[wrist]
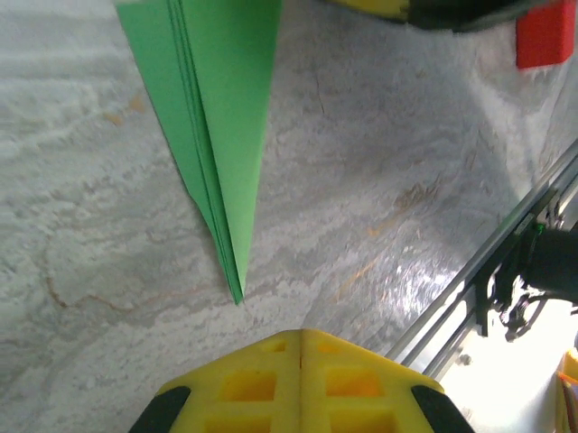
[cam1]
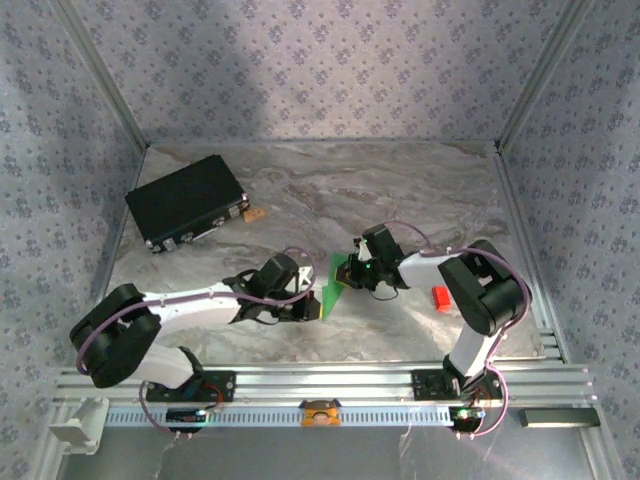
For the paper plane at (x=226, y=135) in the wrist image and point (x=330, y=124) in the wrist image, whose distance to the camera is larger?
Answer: Point (x=330, y=124) in the wrist image, it's more distant.
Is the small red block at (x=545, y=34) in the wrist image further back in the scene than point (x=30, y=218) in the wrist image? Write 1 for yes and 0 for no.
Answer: 1
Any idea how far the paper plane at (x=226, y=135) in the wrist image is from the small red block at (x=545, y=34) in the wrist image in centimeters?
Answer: Estimated: 26.9 cm.
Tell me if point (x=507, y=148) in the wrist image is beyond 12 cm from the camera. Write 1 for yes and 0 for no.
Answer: 1
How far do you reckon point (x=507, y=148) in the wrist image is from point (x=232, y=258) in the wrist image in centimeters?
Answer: It comes to 26.7 cm.
